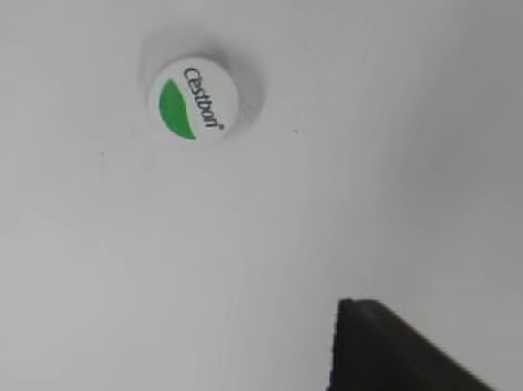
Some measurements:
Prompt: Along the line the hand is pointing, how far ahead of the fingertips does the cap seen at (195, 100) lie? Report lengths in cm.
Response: 12.0cm

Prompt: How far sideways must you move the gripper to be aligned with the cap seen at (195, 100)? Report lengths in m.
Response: 0.016m right

